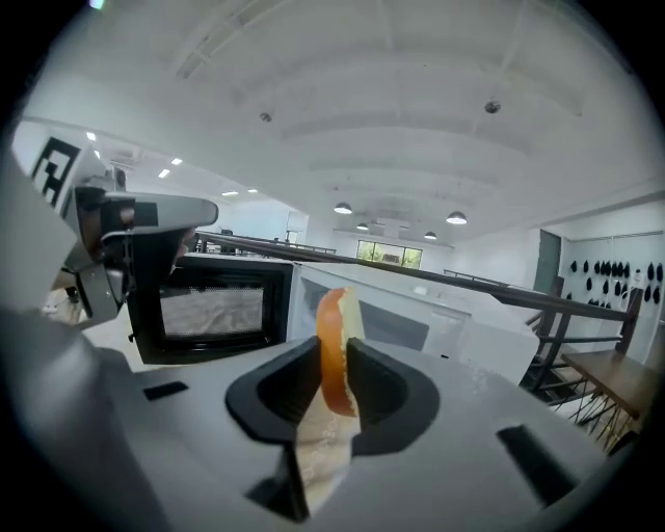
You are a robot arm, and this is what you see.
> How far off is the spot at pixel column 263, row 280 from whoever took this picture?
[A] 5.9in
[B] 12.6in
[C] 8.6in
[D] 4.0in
[B] 12.6in
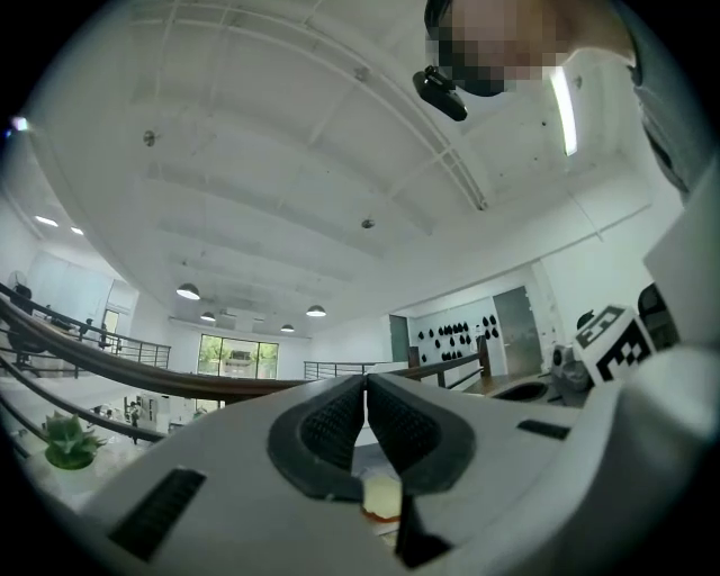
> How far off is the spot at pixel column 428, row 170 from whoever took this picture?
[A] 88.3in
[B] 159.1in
[A] 88.3in
